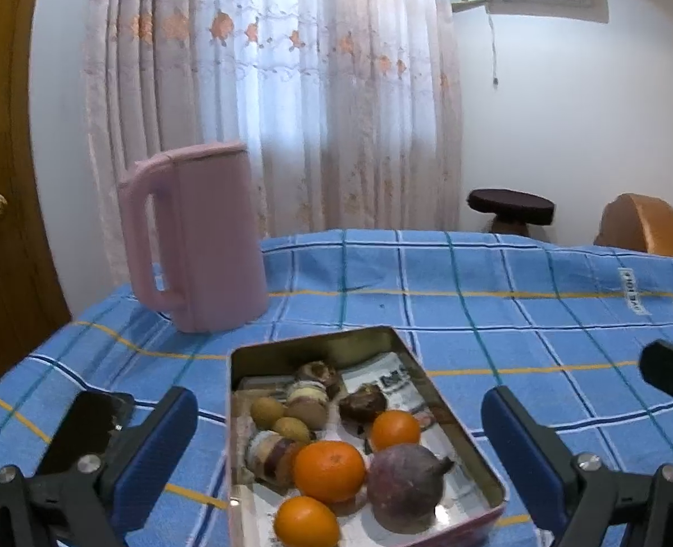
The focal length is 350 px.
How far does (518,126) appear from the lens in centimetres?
213.3

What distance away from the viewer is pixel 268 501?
18.6 centimetres

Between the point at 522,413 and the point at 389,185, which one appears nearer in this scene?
the point at 522,413

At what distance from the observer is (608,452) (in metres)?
0.183

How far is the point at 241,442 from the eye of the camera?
234 millimetres

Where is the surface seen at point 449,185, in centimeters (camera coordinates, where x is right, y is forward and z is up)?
(82.2, 235.9, 65.0)

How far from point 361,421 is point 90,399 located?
0.854ft

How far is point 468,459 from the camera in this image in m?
0.186

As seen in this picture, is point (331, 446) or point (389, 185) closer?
point (331, 446)

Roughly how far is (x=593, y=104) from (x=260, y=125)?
7.532 feet

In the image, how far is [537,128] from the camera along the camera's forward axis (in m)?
2.054

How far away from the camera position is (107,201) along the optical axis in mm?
715

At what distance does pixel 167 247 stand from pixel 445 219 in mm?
2329

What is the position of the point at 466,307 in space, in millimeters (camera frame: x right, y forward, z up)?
(165, 412, -41)

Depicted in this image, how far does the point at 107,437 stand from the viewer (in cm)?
21.7

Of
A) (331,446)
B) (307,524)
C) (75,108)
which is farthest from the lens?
(75,108)

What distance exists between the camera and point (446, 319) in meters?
0.393

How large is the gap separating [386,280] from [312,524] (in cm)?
34.9

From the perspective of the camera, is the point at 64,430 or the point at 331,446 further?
the point at 64,430

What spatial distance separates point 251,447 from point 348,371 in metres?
0.136

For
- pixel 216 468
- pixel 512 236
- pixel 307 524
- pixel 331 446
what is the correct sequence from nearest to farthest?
1. pixel 307 524
2. pixel 331 446
3. pixel 216 468
4. pixel 512 236

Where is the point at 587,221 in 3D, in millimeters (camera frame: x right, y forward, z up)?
(1861, 2034, 411)

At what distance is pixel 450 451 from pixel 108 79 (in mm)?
993
